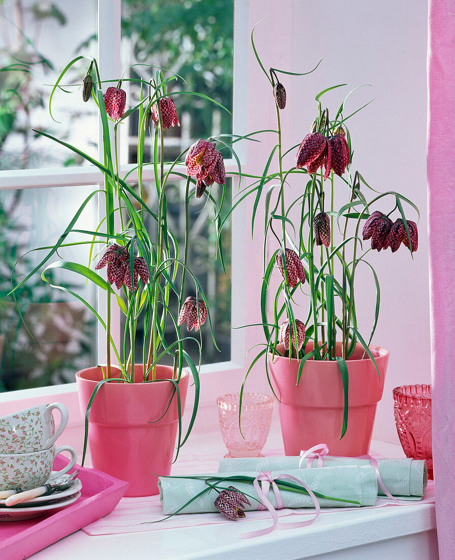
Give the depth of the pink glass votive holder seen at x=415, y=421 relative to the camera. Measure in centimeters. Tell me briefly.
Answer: Maybe 112.6cm.
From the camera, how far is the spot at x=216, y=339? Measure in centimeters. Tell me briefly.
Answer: About 143.0cm from the camera.
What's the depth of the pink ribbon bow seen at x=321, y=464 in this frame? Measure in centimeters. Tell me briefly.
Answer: Roughly 108.4cm from the viewpoint.
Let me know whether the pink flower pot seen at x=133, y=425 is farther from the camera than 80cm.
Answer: yes
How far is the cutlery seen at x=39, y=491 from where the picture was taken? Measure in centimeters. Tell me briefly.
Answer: It's about 97.2cm away.
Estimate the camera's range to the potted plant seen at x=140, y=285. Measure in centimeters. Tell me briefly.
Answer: The potted plant seen at x=140, y=285 sits about 109.7cm away.
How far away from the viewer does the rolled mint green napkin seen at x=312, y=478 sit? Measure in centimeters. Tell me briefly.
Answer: Approximately 105.5cm.
